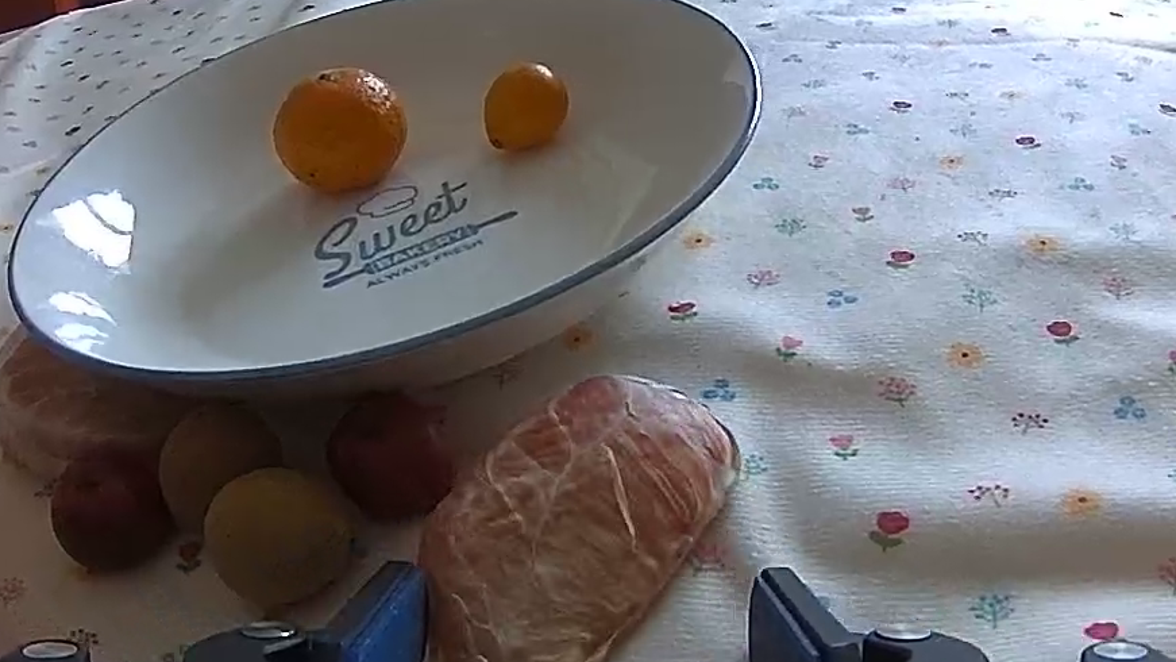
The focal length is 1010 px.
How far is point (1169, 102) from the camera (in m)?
0.28
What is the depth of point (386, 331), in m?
0.24
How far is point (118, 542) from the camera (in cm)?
19.3
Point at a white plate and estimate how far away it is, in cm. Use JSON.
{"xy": [169, 254], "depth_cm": 28.2}
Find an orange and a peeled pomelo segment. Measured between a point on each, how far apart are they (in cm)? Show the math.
Orange: pixel (342, 120), depth ≈ 28.2 cm
Peeled pomelo segment: pixel (57, 412), depth ≈ 21.1 cm
Difference across the image ≈ 9.6 cm
Depth difference = 28.2 - 21.1 = 7.1 cm
Straight-line distance = √(difference across the image² + depth difference²) = √(9.6² + 7.1²) = 11.9 cm
